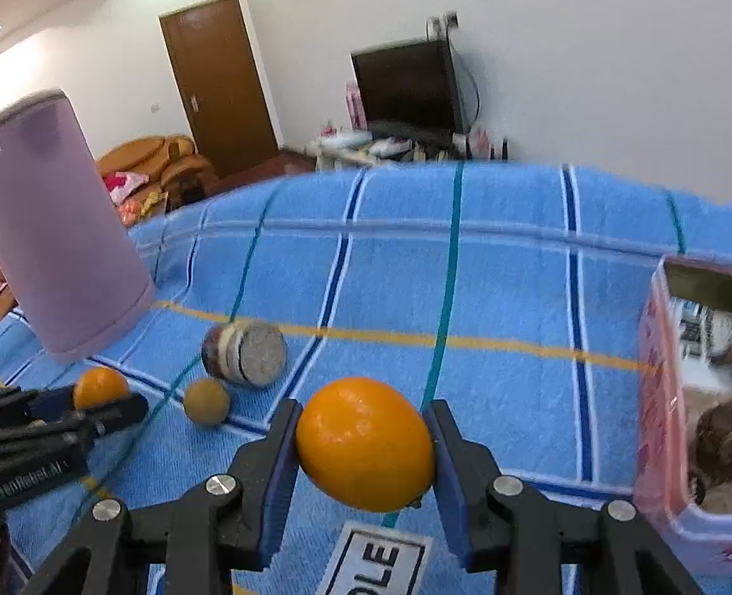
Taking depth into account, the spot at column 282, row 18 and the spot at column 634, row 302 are 3.7 meters apart.
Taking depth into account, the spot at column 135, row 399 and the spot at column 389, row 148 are 1.9 meters apart.
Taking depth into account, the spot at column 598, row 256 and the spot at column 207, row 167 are 3.4 meters apart.
